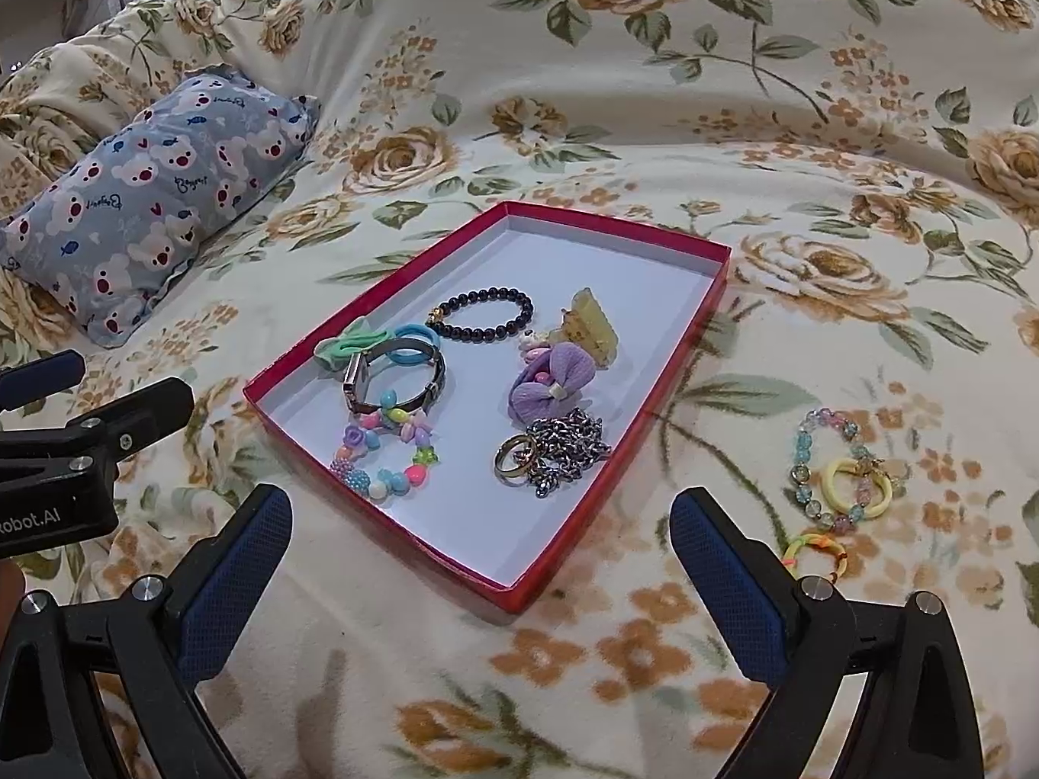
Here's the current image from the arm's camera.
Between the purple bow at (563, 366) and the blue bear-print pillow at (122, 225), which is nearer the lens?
The purple bow
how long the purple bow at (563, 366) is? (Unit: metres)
Approx. 0.049 m
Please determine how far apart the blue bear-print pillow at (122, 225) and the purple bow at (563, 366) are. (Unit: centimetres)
Approx. 62.9 cm
